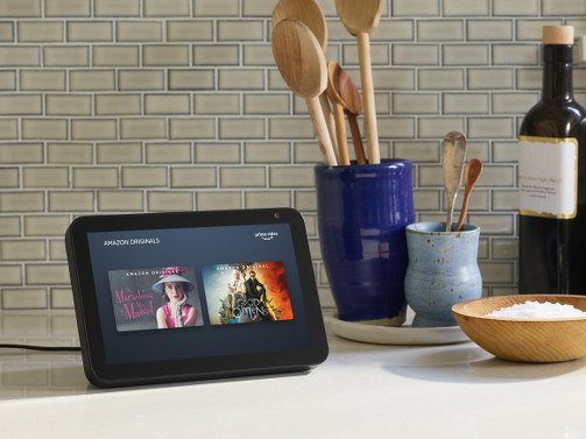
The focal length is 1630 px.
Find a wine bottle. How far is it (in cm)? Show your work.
Pixel: (556, 182)
Edge pixels: (556, 291), (558, 26)
Apparent span = sqrt((558 - 556)**2 + (291 - 26)**2) = 265 px
True span ~ 25.2 cm
Distance from the camera = focal length * true span / apparent span = 1630 * 25.2 / 265 = 155.0 cm
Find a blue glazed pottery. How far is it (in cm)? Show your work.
Pixel: (366, 238)
Edge pixels: (362, 164), (369, 320)
Apparent span = sqrt((369 - 362)**2 + (320 - 164)**2) = 156 px
True span ~ 14.3 cm
Distance from the camera = focal length * true span / apparent span = 1630 * 14.3 / 156 = 149.4 cm
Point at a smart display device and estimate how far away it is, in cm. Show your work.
Pixel: (195, 295)
Edge pixels: (73, 292), (318, 297)
Apparent span = sqrt((318 - 73)**2 + (297 - 292)**2) = 245 px
True span ~ 20.8 cm
Distance from the camera = focal length * true span / apparent span = 1630 * 20.8 / 245 = 138.4 cm
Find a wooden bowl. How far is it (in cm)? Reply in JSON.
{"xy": [542, 330], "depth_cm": 135.2}
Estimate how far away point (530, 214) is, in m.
1.556
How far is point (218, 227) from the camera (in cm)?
141.6
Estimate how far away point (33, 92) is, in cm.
167.3
